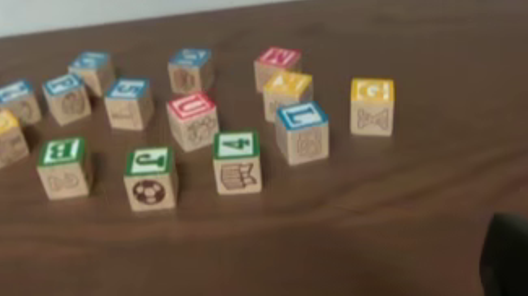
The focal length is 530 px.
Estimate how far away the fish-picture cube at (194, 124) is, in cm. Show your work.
Actual size ≈ 3.9 cm
Edge pixels: (187, 97), (201, 147)
Size in the image = √((201 - 187)² + (147 - 97)²) = 52 px
Depth = focal length × actual size / size in the image = 530 × 3.9 / 52 = 39.8 cm
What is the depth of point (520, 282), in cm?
8.3
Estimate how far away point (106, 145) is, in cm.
41.9
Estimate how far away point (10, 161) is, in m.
0.41
